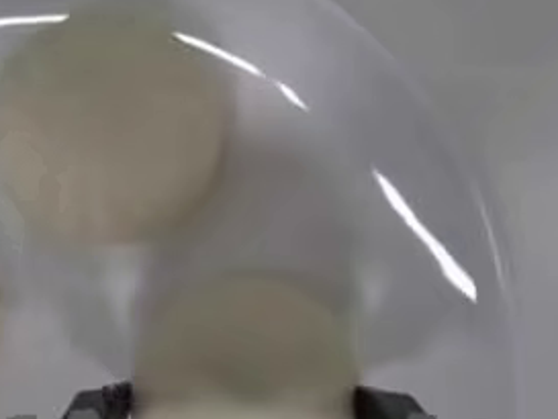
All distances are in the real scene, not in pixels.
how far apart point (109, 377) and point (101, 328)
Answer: The distance is about 0.7 in.
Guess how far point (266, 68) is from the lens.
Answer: It's roughly 9.8 in from the lens.
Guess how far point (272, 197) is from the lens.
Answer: Point (272, 197) sits about 9.8 in away.
